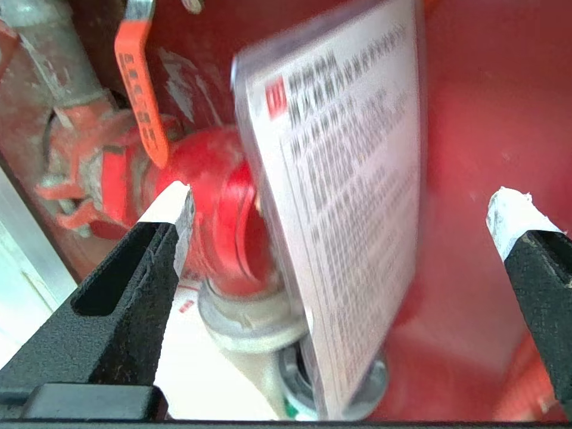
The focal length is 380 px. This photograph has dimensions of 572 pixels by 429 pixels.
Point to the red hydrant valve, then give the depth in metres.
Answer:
(222, 209), 0.219 metres

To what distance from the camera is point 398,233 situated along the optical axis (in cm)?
21.9

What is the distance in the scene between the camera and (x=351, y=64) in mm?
140

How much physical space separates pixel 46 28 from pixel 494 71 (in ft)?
0.927

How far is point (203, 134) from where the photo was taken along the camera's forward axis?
0.816ft

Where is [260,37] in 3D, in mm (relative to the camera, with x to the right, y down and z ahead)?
(-18, -129, 283)

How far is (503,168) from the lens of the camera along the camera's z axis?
233 mm

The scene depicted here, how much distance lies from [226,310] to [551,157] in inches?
9.53

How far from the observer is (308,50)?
0.119 meters

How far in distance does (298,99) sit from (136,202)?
194 millimetres

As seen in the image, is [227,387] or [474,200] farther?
[227,387]

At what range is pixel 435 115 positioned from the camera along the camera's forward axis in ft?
0.785

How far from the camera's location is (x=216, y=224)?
221 millimetres

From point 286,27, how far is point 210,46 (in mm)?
78

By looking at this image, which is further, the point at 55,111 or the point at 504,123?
the point at 55,111

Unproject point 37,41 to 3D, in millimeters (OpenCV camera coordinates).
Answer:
(-163, -115, 265)

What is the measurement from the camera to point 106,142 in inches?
11.41

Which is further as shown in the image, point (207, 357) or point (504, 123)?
point (207, 357)

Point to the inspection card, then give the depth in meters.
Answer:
[346,196], 0.156 meters
